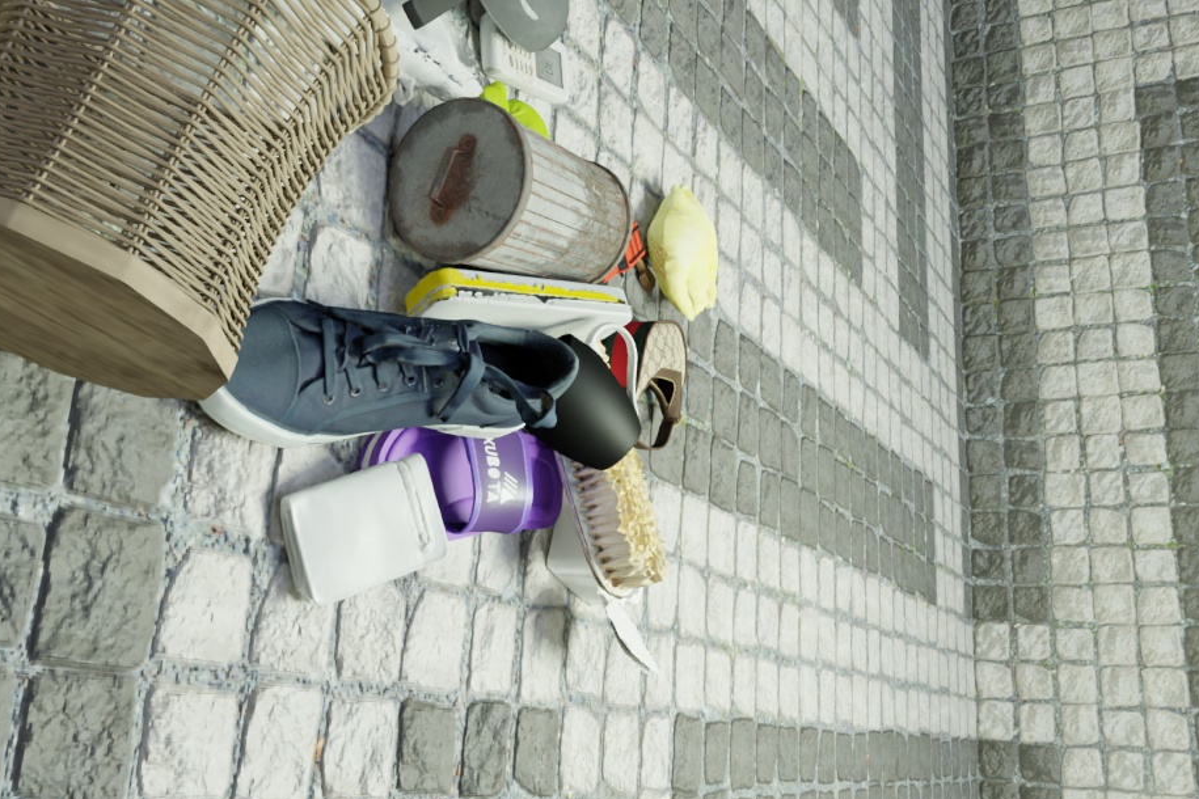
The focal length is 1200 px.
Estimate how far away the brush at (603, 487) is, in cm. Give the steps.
Opposite edges: (562, 337), (647, 585)
Actual span across the line of sight: about 23.8 cm
Apparent span = sqrt((647 - 562)^2 + (585 - 337)^2) = 262 px
Distance from the camera = focal length * actual span / apparent span = 1200 * 23.8 / 262 = 109.0 cm
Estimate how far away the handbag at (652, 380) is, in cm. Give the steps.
Opposite edges: (628, 324), (667, 443)
Actual span across the line of sight: about 13.4 cm
Apparent span = sqrt((667 - 628)^2 + (443 - 324)^2) = 125 px
Distance from the camera = focal length * actual span / apparent span = 1200 * 13.4 / 125 = 128.6 cm
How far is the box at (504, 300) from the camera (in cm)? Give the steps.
Opposite edges: (409, 291), (632, 319)
Actual span across the line of sight: about 18.8 cm
Apparent span = sqrt((632 - 409)^2 + (319 - 291)^2) = 225 px
Distance from the camera = focal length * actual span / apparent span = 1200 * 18.8 / 225 = 100.3 cm
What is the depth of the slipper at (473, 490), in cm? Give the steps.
Opposite edges: (360, 467), (560, 474)
Actual span across the line of sight: about 16.4 cm
Apparent span = sqrt((560 - 360)^2 + (474 - 467)^2) = 200 px
Distance from the camera = focal length * actual span / apparent span = 1200 * 16.4 / 200 = 98.4 cm
